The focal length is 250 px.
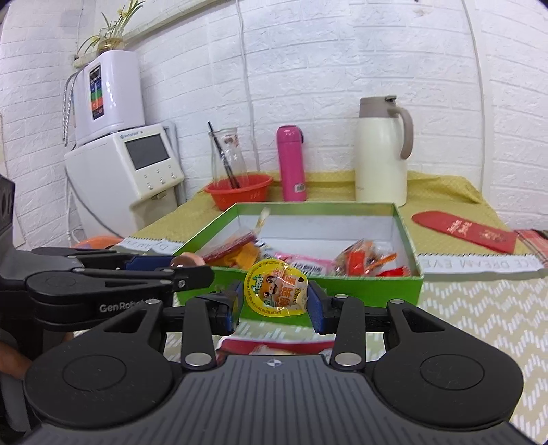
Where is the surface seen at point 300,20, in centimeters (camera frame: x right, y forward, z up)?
(6.9, 53.8, 55.6)

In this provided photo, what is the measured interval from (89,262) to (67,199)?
0.996 metres

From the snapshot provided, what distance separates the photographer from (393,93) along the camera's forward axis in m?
0.548

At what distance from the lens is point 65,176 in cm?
79.5

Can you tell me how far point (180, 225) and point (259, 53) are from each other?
0.524 metres

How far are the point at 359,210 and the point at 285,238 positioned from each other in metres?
0.139

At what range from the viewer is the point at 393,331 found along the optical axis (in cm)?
6.9

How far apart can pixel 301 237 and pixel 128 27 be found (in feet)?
3.350

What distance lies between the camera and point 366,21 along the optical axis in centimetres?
48.6

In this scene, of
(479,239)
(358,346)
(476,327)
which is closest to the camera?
(358,346)

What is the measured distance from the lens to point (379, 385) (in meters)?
0.045

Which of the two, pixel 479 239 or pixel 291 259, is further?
pixel 479 239

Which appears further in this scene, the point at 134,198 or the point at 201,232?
the point at 134,198

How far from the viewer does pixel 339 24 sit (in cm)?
51.2

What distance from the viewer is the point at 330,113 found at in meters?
0.626

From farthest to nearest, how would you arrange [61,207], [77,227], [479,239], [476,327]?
[77,227] > [61,207] > [479,239] > [476,327]

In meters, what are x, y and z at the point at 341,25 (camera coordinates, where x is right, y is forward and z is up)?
(0.175, 0.513, 0.523)

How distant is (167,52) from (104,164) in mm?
443

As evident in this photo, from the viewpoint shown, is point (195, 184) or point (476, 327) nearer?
point (476, 327)

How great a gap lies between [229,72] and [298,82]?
0.217 meters

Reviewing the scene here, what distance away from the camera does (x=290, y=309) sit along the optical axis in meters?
0.134

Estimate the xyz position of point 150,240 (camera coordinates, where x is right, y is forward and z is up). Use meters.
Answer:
(-0.278, 0.524, -0.039)

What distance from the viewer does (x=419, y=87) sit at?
0.514 meters
